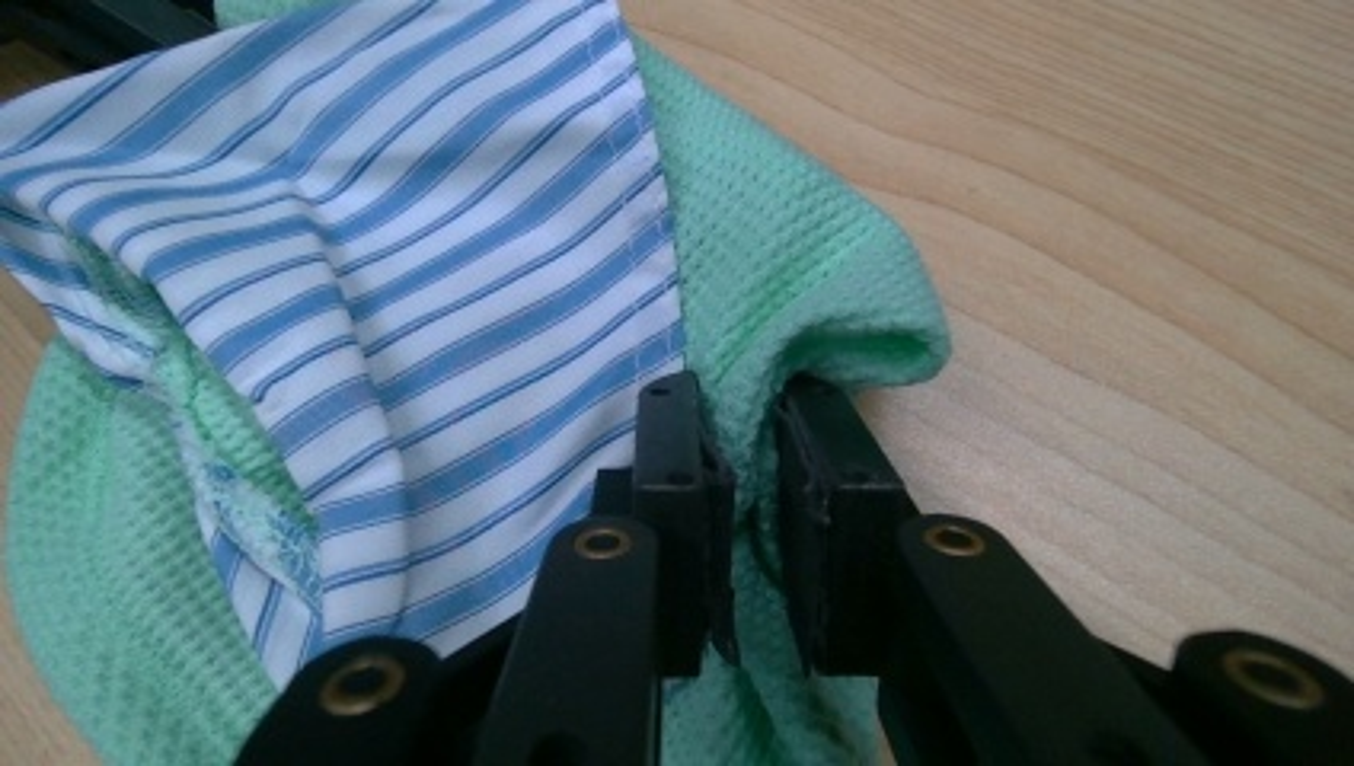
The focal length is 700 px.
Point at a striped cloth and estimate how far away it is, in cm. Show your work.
Location: (340, 199)
Opposite edges: (125, 386), (675, 270)
Apparent size = sqrt((675 - 125)**2 + (386 - 270)**2) = 562 px
True size ~ 8.1 cm
Depth = focal length * true size / apparent size = 700 * 8.1 / 562 = 10.1 cm
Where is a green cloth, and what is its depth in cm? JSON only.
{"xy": [806, 285], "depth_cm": 9.4}
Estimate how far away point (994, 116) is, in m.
0.139
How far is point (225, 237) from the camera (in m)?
0.099
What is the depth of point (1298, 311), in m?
0.119
